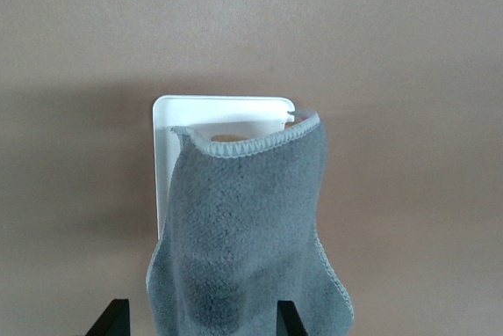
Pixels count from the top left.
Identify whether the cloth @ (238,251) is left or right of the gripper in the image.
Right
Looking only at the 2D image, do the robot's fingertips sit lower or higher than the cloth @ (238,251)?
Lower
